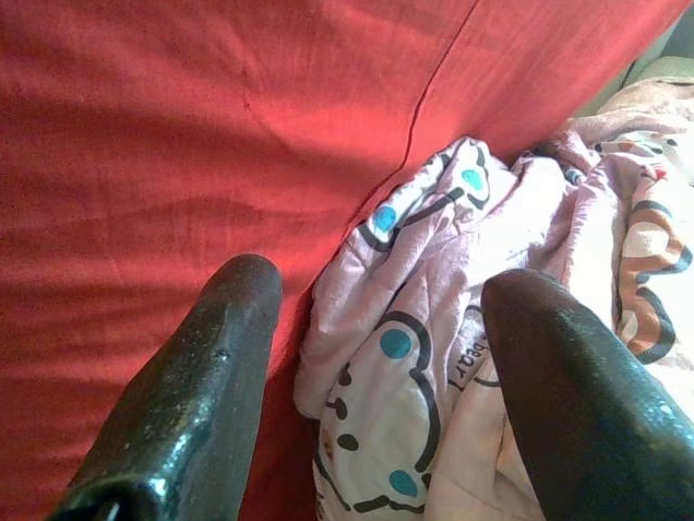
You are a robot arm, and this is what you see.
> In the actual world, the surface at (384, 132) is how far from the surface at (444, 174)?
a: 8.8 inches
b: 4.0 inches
a
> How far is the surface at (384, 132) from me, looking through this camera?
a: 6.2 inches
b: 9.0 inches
b
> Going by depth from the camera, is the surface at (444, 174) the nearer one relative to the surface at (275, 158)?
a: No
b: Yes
a
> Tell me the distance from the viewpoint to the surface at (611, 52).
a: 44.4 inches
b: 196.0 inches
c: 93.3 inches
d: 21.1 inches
d
